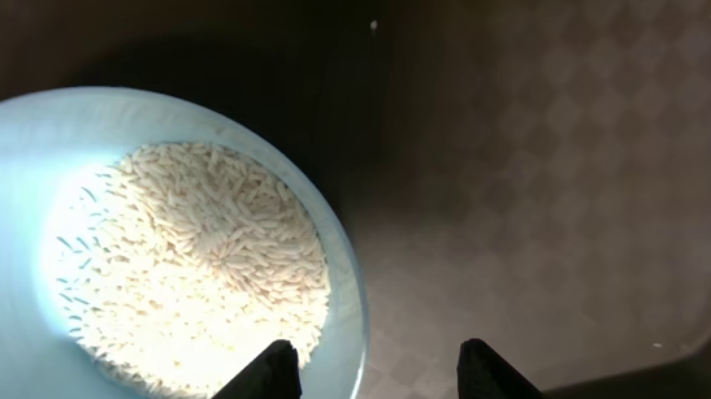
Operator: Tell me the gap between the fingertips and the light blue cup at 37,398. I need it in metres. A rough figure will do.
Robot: 0.10
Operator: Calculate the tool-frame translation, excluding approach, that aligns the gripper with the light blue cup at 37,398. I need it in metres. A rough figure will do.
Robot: 0.10 to the left, then 0.03 down
